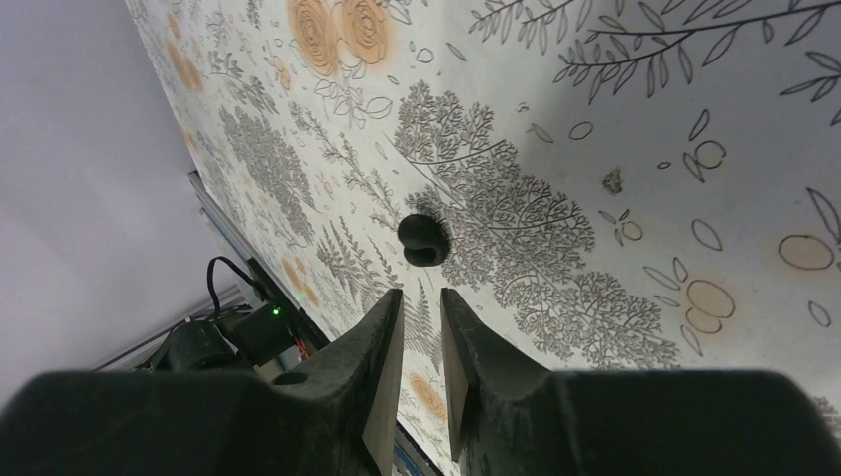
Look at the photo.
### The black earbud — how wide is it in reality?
2.1 cm.

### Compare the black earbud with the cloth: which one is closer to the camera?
The cloth.

